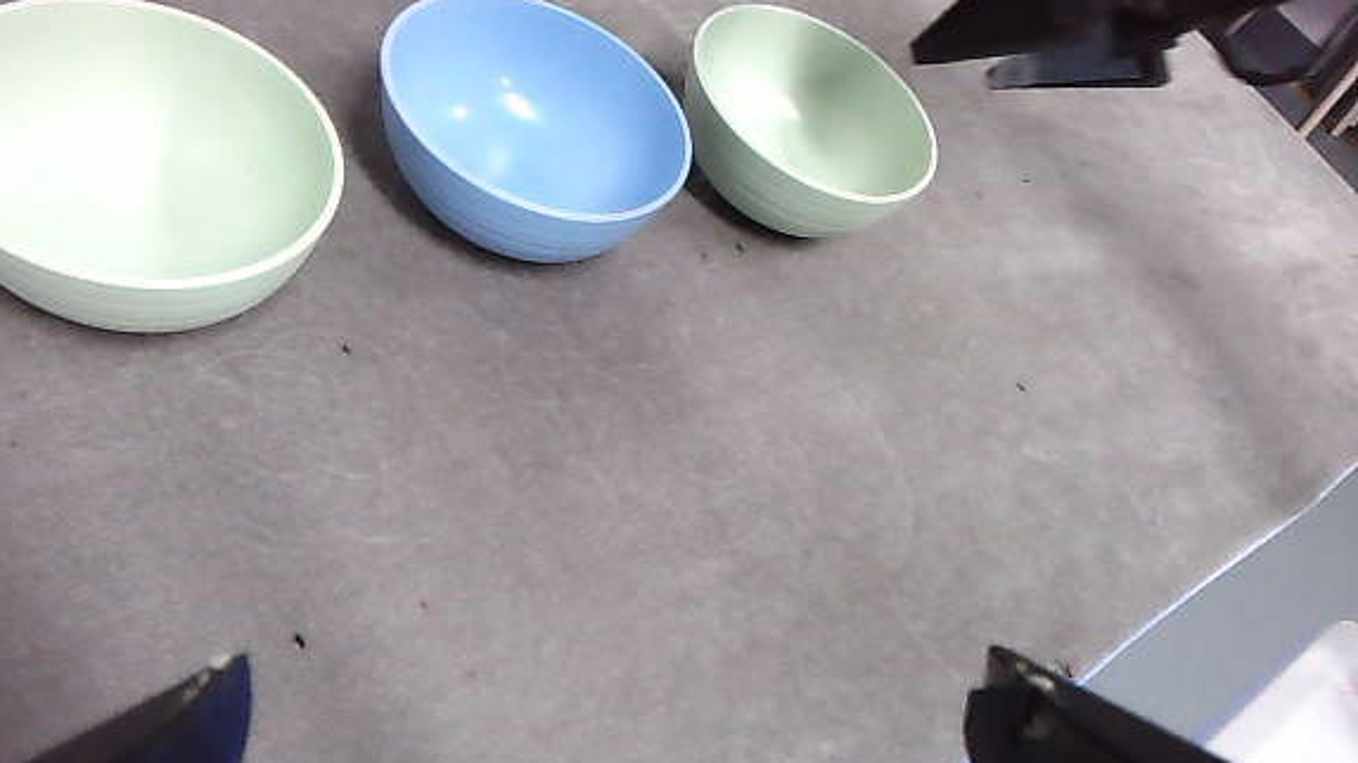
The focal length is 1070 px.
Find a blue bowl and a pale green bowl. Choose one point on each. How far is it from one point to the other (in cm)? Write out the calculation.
Blue bowl: at (539, 136), depth ≈ 50.6 cm
Pale green bowl: at (814, 136), depth ≈ 60.1 cm
Offset across the image ≈ 14.9 cm
Depth offset = 60.1 − 50.6 = 9.5 cm
Straight-line distance = √(offset across the image² + depth offset²) = √(14.9² + 9.5²) = 17.7 cm
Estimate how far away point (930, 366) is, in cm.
54.3
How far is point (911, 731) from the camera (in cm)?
41.6
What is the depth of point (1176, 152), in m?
0.775
